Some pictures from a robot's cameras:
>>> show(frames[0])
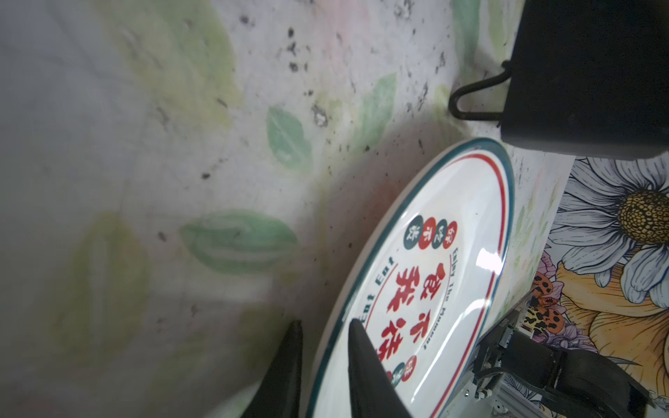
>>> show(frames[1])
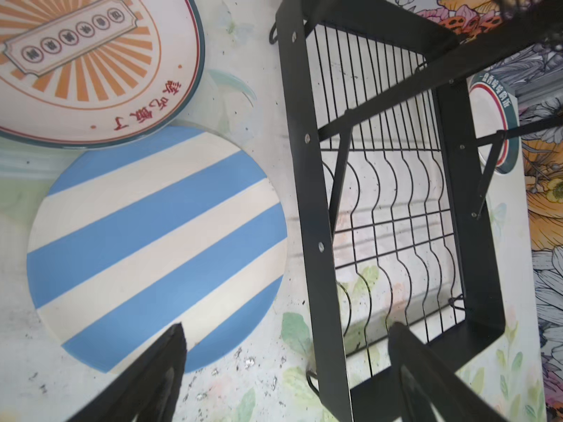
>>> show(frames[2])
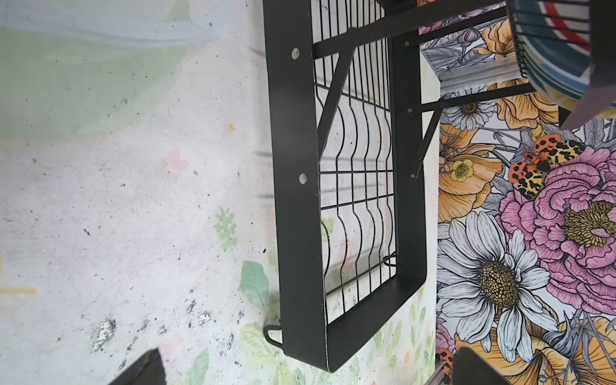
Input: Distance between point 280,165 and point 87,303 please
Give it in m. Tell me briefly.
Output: About 0.158 metres, straight-line.
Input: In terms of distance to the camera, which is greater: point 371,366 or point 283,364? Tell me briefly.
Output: Point 371,366, by depth.
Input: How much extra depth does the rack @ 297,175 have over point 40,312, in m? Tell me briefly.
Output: Estimated 0.086 metres.
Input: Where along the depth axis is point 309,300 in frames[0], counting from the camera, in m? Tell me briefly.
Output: Estimated at 0.097 metres.
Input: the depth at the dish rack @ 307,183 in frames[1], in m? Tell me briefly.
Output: 0.225 metres from the camera.
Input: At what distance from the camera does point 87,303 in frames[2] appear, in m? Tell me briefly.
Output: It's roughly 0.176 metres from the lens.
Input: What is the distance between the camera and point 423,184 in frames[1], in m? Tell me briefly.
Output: Depth: 0.352 metres.
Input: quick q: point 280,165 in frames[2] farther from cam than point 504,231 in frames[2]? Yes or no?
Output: No.
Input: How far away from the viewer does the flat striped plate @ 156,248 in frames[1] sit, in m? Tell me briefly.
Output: Around 0.213 metres.
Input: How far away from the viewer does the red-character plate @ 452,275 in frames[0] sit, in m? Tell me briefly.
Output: The camera is 0.171 metres from the red-character plate @ 452,275 in frames[0].
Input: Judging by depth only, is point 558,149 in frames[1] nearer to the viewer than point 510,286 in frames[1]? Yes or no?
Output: No.
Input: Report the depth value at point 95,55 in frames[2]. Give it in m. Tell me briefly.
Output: 0.183 metres from the camera.
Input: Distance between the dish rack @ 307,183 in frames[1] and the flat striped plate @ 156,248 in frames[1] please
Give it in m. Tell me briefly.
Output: Roughly 0.146 metres in a straight line.
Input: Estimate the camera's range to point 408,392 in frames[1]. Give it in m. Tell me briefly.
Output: 0.085 metres or so.
